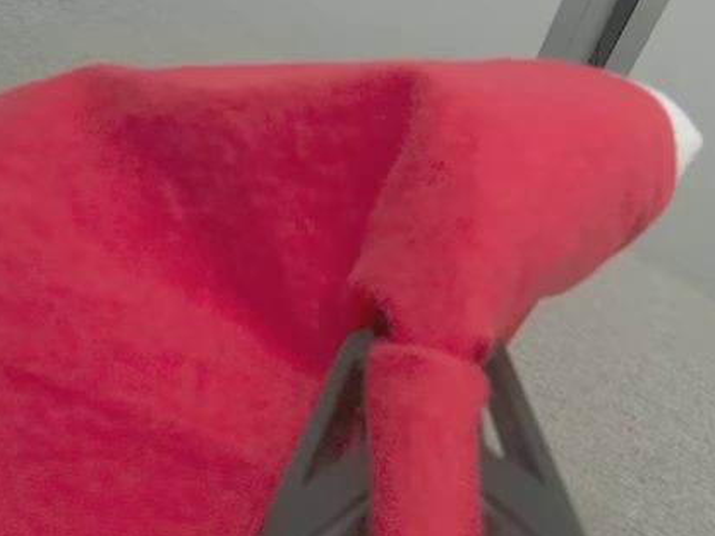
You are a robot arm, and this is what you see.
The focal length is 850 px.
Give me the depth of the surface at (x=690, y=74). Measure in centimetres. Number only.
57.8
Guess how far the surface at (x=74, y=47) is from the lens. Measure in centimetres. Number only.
31.1
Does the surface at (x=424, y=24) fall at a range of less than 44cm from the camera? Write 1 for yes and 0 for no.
0
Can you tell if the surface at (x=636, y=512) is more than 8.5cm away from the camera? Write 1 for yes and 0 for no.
1
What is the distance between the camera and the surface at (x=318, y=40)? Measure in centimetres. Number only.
70.0
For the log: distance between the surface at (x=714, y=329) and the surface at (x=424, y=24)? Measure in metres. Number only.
0.423
